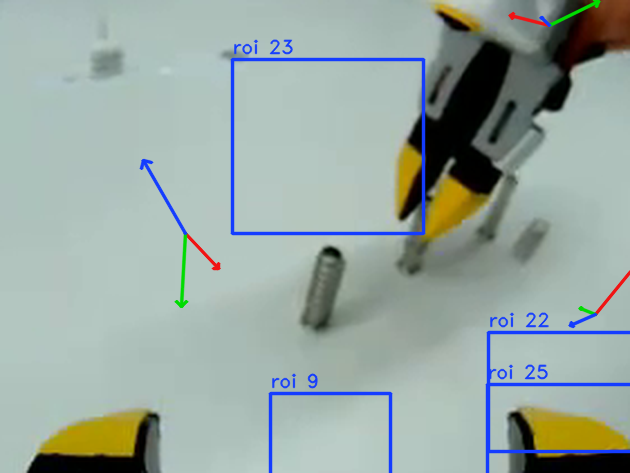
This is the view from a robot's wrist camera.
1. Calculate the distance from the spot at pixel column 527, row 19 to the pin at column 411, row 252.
0.170 metres
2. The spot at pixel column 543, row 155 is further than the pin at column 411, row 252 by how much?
0.189 metres
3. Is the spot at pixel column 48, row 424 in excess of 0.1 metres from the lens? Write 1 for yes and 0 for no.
1
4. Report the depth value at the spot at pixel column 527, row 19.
0.186 metres
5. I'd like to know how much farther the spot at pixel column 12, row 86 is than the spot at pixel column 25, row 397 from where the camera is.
0.231 metres
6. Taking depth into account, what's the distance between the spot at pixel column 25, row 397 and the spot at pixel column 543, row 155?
0.539 metres
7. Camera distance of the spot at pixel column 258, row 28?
0.678 metres
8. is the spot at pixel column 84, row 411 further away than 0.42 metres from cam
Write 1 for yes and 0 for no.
0
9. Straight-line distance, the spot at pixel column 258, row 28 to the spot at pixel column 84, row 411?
0.623 metres
